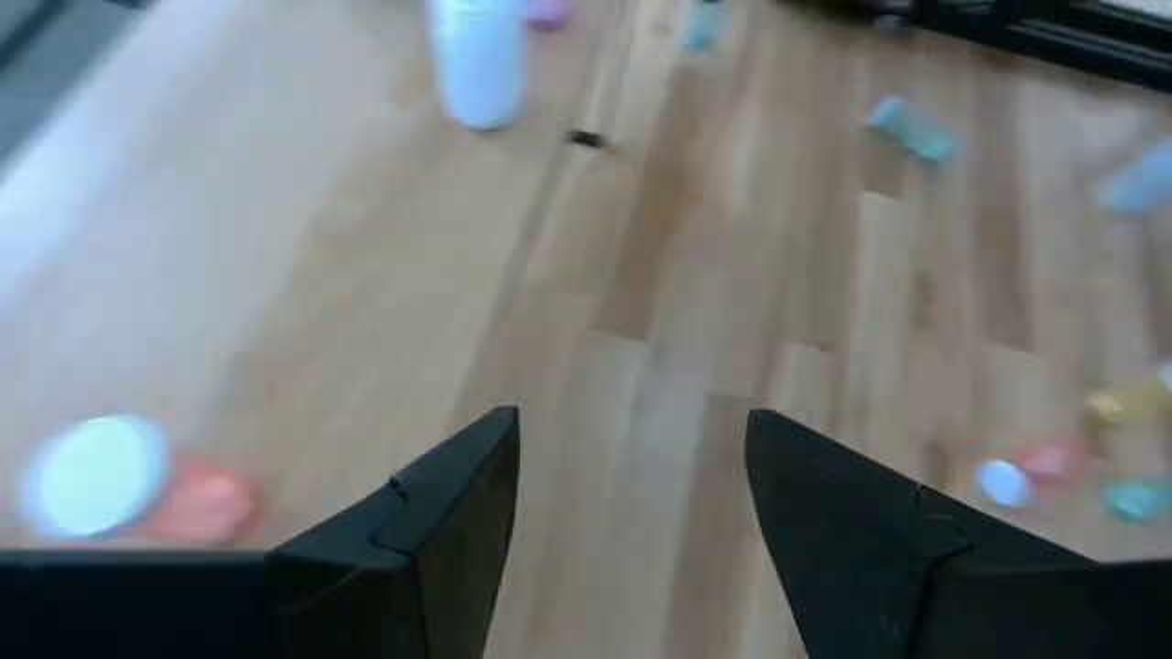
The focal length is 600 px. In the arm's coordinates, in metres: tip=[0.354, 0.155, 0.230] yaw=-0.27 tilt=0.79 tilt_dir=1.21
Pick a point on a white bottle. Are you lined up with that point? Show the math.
White bottle: pixel (495, 46)
Spot straight below the gripper: (574, 555)
Gap right in the picture ≈ -0.041 m
Gap up in the picture ≈ 0.164 m
Picture right, in the arm's axes = (cos(yaw), sin(yaw)) = (cos(-0.27), sin(-0.27)) = (0.964, -0.267)
Picture up, in the arm's axes = (-sin(yaw), cos(yaw)) = (0.267, 0.964)
Move = gap right · picture right + gap up · picture up = -0.041 · (0.964, -0.267) + 0.164 · (0.267, 0.964) = (0.004, 0.169) m
Goal = tip + move = (0.354, 0.155) + (0.004, 0.169) = (0.358, 0.324) m
Length of the move = √(0.004² + 0.169²) = 0.169 m
Lined up (within 0.02 m)? 0.169 ≥ 0.02, so no
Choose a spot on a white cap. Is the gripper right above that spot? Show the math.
White cap: pixel (99, 467)
Spot straight below the gripper: (574, 555)
Gap right in the picture ≈ -0.117 m
Gap up in the picture ≈ 0.000 m
Picture right, in the arm's axes = (cos(yaw), sin(yaw)) = (cos(-0.27), sin(-0.27)) = (0.964, -0.267)
Picture up, in the arm's axes = (-sin(yaw), cos(yaw)) = (0.267, 0.964)
Move = gap right · picture right + gap up · picture up = -0.117 · (0.964, -0.267) + 0.000 · (0.267, 0.964) = (-0.113, 0.031) m
Goal = tip + move = (0.354, 0.155) + (-0.113, 0.031) = (0.241, 0.186) m
Length of the move = √((-0.113)² + 0.031²) = 0.117 m
Lined up (within 0.02 m)? 0.117 ≥ 0.02, so no
